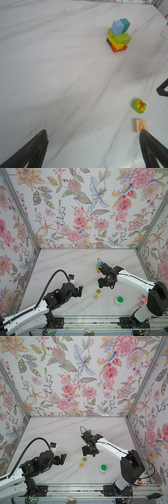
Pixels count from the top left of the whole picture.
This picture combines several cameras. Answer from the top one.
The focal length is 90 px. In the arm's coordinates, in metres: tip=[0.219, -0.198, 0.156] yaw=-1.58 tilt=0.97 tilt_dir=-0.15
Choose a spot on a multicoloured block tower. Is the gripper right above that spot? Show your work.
Multicoloured block tower: pixel (118, 35)
Where the gripper would land: (80, 136)
Error right in the picture ≈ 0.114 m
Error up in the picture ≈ 0.293 m
Picture right, in the arm's axes = (cos(yaw), sin(yaw)) = (cos(-1.58), sin(-1.58)) = (-0.009, -1.000)
Picture up, in the arm's axes = (-sin(yaw), cos(yaw)) = (1.000, -0.009)
Move = error right × picture right + error up × picture up = 0.114 × (-0.009, -1.000) + 0.293 × (1.000, -0.009) = (0.292, -0.117) m
Goal = tip + move = (0.219, -0.198) + (0.292, -0.117) = (0.511, -0.315) m
Length of the move = √(0.292² + (-0.117)²) = 0.315 m
Lined up (within 0.02 m)? 0.315 ≥ 0.02, so no
